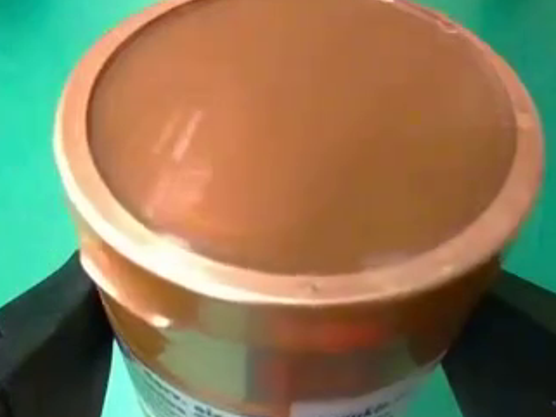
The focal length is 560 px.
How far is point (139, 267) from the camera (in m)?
0.06
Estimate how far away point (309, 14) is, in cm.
8.6
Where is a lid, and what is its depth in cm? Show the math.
Pixel: (300, 139)
Opposite edges: (59, 139), (541, 139)
Size in the image = 541 - 59 = 482 px
Physical size: about 6.0 cm
Depth = focal length * physical size / size in the image = 560 * 6.0 / 482 = 7.0 cm
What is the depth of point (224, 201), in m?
0.07
